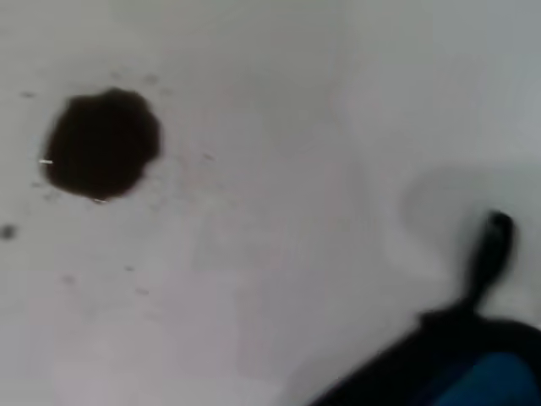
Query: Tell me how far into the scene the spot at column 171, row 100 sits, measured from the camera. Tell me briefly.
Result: Depth: 23.5 centimeters.
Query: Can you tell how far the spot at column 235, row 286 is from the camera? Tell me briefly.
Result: Maybe 22.4 centimeters.
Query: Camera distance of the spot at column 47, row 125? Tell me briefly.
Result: The spot at column 47, row 125 sits about 22.9 centimeters away.
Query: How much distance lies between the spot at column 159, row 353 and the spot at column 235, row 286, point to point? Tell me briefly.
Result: 4.2 centimeters or so.
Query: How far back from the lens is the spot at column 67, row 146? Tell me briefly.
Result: Roughly 22.8 centimeters from the viewpoint.
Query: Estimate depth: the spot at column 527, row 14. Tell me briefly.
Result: The depth is 26.5 centimeters.
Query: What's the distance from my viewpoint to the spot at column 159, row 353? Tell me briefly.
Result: Estimated at 21.8 centimeters.
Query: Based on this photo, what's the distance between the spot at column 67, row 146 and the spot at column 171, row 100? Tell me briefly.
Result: I'd say 5.0 centimeters.
